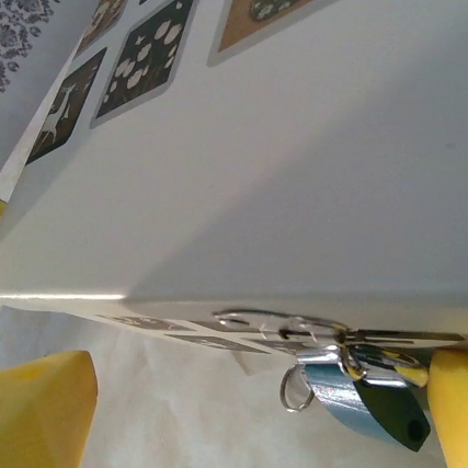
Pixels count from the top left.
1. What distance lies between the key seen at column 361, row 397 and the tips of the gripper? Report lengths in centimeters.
2.1 centimeters
